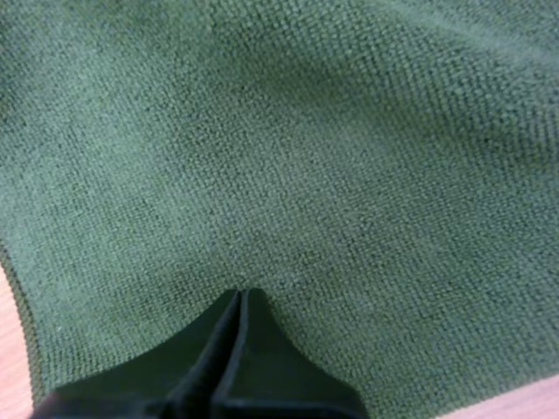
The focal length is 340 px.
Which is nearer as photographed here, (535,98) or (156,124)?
(535,98)

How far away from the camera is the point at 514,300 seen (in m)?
0.10

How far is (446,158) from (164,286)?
101mm

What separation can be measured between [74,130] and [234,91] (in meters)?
0.06

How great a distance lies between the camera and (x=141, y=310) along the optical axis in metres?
0.12

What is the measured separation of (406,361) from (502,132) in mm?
75

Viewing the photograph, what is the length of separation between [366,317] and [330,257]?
0.02m

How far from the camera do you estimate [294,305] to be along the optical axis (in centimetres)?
10.9

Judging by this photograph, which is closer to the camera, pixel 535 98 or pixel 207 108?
pixel 535 98

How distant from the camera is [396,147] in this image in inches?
4.17

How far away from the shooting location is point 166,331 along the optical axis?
0.12 m

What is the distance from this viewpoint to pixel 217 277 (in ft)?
0.37

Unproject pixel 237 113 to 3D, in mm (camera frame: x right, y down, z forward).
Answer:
(-15, -33, 114)

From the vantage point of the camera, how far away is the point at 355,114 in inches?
4.22

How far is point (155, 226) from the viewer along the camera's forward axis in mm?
117

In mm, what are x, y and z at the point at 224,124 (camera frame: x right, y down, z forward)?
(-20, -30, 115)

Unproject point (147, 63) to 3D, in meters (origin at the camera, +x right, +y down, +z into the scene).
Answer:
(-0.048, -0.053, 0.119)

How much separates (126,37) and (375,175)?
100 millimetres

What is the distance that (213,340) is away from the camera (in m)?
0.08

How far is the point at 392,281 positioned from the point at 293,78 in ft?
0.23
